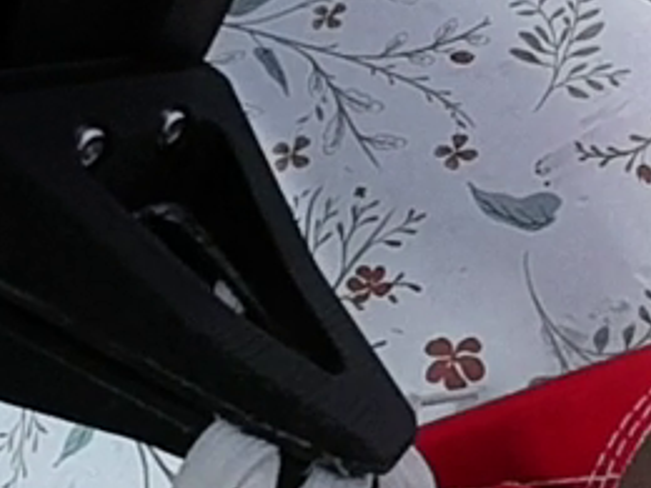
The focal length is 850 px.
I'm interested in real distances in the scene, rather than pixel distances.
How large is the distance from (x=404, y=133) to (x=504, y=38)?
1.91 inches

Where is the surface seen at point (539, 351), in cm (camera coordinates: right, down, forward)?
(5.5, 2.7, 21.5)

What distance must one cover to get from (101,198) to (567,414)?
93 mm

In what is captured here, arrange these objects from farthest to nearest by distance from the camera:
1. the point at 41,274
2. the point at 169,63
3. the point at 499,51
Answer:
the point at 499,51 → the point at 169,63 → the point at 41,274

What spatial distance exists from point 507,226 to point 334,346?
122mm

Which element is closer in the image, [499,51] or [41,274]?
[41,274]

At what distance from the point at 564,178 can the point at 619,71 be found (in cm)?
4.4

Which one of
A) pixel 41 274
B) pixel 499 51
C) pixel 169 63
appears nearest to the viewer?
pixel 41 274

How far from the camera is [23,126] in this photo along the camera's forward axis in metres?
0.108

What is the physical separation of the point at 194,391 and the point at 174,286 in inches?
0.60

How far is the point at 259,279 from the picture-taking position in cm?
13.8

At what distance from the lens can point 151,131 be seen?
13.3 cm

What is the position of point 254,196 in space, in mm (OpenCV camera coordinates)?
(-12, -8, 139)

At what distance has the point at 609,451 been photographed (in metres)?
0.141

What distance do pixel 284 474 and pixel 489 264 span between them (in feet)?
0.420

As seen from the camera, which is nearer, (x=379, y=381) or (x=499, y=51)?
(x=379, y=381)

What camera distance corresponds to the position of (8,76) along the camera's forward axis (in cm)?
11.3

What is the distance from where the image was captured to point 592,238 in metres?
0.226

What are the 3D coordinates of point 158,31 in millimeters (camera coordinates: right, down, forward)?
(-28, -36, 141)

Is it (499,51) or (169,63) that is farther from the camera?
(499,51)

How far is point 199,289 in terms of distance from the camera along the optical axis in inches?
4.43

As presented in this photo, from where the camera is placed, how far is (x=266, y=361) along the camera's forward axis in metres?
0.114

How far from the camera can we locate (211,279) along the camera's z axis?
0.146 metres
